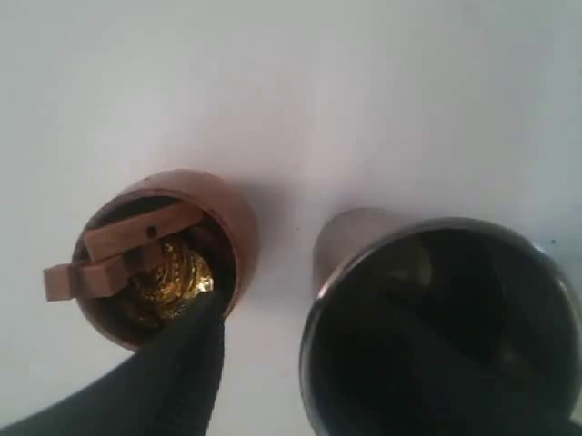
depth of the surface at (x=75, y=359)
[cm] 26.3
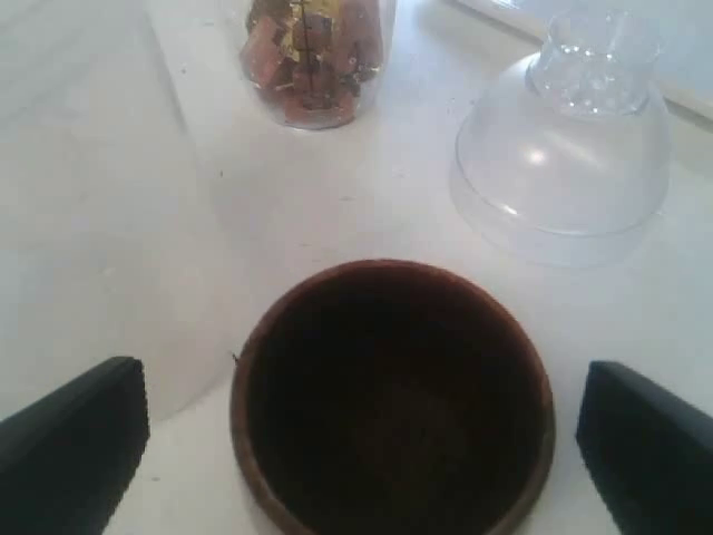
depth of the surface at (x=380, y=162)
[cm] 25.3
